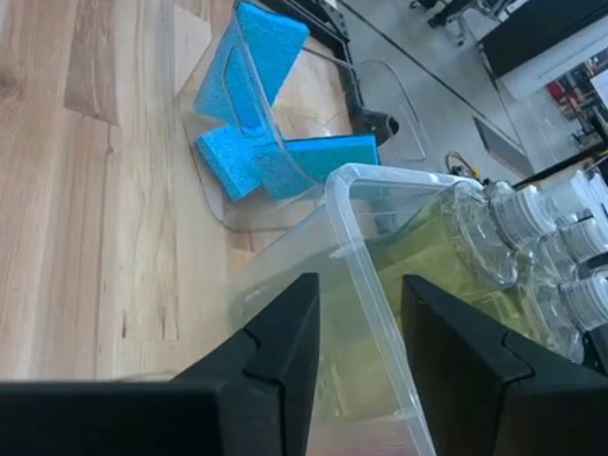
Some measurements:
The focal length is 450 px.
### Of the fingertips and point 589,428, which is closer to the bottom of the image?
point 589,428

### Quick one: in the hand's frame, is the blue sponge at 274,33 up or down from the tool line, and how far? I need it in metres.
0.068 metres up

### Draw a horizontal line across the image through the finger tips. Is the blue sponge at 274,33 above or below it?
above

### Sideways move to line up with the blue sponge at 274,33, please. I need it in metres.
0.046 metres to the left

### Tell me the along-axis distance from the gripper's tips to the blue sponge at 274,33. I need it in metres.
around 0.300 metres

